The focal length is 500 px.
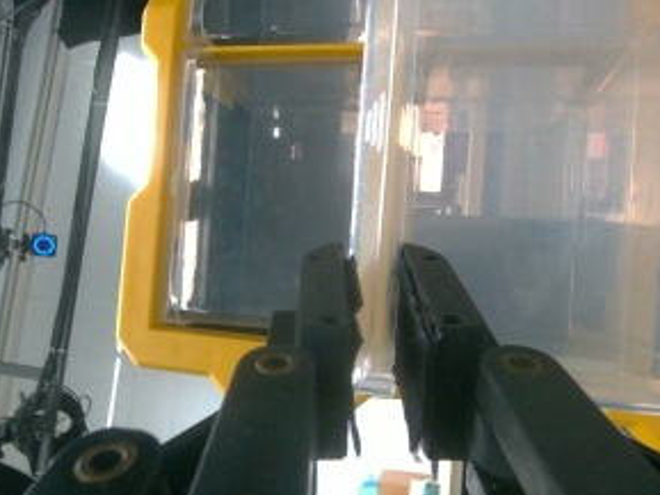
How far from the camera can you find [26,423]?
5.587ft

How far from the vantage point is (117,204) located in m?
2.500

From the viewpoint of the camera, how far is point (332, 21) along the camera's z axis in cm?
21.5

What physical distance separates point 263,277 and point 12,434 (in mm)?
1847

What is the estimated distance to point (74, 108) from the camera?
2824mm

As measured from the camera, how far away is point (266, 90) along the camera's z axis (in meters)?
0.215

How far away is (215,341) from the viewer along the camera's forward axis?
0.197m

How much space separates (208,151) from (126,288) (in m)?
0.068

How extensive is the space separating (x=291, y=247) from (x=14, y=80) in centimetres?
215.7

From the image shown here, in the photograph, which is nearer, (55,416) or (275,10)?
(275,10)

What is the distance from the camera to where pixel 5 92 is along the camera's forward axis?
1829mm

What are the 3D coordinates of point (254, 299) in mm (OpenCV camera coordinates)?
(-31, 22, 205)

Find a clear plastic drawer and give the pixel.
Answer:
(569, 211)

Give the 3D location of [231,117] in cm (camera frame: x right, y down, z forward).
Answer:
(-4.3, -5.7, 21.6)

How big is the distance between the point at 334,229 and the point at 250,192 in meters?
0.040

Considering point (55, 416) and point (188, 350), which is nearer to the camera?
point (188, 350)

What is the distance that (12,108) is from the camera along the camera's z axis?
1.829 meters
